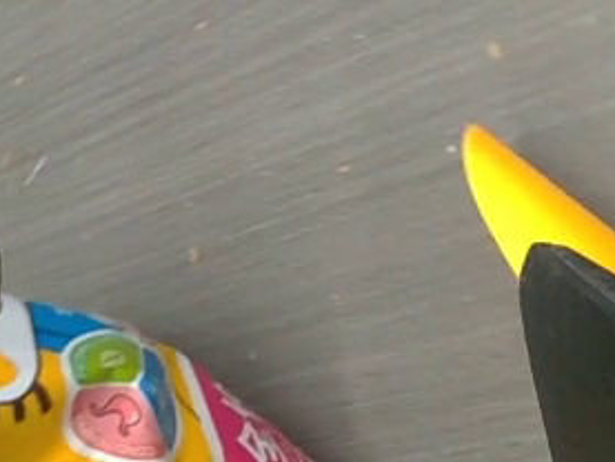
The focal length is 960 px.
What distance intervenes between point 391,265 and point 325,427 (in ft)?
0.272

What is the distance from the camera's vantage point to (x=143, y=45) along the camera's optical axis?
2.021 feet

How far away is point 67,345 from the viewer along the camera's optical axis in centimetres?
37.0

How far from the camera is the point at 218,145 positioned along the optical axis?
0.552 meters

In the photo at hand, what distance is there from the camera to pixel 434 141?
0.471 metres

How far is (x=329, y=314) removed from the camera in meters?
0.481

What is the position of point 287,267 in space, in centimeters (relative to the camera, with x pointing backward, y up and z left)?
(-50.3, -1.8, 1.1)

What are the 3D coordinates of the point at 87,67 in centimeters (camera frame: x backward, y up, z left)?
(-64.2, 11.2, 15.0)

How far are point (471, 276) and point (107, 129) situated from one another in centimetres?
28.0

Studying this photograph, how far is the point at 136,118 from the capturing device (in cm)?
59.9

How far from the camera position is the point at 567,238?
358 millimetres

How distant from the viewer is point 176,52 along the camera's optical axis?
59.5cm

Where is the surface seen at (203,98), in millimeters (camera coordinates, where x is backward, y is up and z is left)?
(-570, 80, 63)

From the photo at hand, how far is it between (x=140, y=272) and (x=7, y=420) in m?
0.234

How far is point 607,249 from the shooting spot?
0.358 meters
